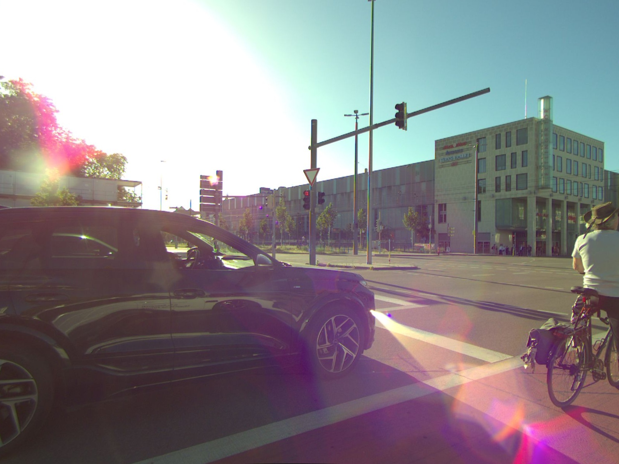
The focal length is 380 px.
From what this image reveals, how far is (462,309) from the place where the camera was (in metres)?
7.77

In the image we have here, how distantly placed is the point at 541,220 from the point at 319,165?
68.0 metres

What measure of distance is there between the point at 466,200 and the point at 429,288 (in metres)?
64.6

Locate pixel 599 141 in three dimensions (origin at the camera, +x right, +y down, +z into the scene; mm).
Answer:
(56089, -16940, 76388)

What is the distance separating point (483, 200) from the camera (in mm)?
67273

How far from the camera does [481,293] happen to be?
9827mm

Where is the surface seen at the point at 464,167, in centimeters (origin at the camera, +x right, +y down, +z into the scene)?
(2794, -1124, 7016)

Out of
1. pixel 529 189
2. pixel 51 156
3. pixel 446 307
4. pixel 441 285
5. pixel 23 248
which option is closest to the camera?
pixel 23 248

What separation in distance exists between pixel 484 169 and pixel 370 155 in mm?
54972

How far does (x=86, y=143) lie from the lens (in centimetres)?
6351

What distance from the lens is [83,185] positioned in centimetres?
4312

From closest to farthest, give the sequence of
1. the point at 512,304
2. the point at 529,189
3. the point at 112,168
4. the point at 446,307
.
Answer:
1. the point at 446,307
2. the point at 512,304
3. the point at 529,189
4. the point at 112,168

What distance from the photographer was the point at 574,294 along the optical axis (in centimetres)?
386

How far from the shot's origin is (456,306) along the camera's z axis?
26.3 feet

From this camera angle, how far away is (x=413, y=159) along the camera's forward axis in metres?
78.9

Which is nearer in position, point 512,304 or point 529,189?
point 512,304

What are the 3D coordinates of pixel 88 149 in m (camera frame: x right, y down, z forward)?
(-38.58, -13.90, 65.14)

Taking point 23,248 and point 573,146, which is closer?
point 23,248

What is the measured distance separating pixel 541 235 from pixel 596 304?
82.4 m

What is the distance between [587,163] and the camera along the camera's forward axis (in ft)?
241

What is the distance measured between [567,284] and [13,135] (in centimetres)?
6677

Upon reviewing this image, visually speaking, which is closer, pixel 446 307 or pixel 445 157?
pixel 446 307

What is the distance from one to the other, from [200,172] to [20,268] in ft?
102
